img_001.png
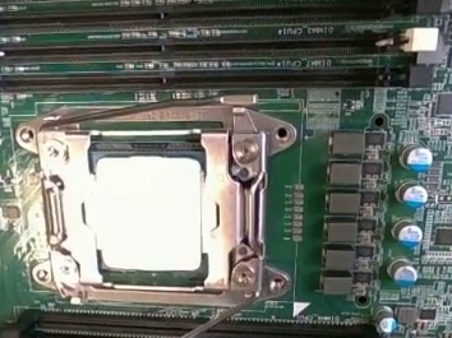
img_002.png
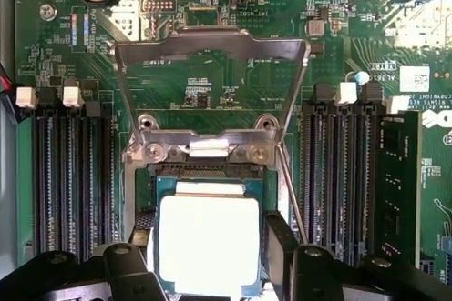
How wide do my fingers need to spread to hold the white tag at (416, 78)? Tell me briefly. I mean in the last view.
Somewhere near 0.5 inches.

